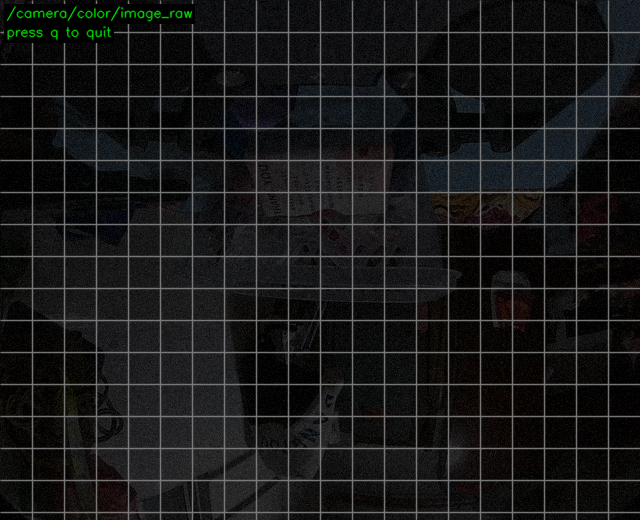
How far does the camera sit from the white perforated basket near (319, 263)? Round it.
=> 0.25 metres
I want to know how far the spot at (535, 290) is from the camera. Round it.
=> 1.83 metres
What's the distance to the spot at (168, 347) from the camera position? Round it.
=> 0.87 metres
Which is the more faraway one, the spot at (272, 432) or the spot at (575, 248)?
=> The spot at (575, 248)
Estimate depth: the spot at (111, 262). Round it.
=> 0.70 metres
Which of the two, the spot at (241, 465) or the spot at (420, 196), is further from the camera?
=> The spot at (241, 465)
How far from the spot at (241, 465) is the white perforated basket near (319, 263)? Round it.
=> 1.47 metres
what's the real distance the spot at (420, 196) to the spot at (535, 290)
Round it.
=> 2.26 metres
